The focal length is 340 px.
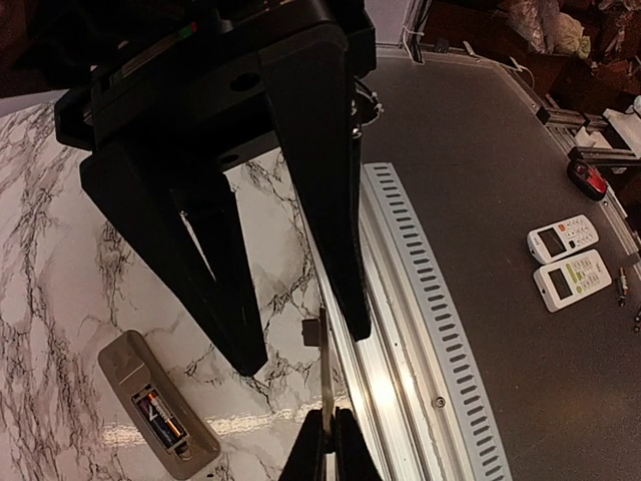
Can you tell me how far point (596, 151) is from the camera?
48.4 centimetres

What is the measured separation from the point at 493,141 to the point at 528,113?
0.177 m

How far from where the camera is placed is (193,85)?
0.227 feet

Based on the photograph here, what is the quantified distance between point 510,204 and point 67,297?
0.537 m

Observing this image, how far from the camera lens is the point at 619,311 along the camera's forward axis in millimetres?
343

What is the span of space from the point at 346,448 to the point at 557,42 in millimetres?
2089

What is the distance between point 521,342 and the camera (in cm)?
30.9

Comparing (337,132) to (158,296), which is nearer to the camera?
(337,132)

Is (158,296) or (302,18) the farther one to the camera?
(158,296)

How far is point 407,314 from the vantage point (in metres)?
0.312

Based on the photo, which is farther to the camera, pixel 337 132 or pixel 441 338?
pixel 441 338

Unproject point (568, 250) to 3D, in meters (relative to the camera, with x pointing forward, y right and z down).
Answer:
(0.354, 0.306, 0.003)

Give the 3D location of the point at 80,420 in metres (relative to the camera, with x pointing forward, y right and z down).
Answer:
(0.219, -0.219, 0.154)

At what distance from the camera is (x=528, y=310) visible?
12.95 inches

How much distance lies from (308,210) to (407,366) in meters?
0.250

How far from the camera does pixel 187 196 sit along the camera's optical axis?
0.102 m

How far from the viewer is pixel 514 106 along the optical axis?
1.783ft
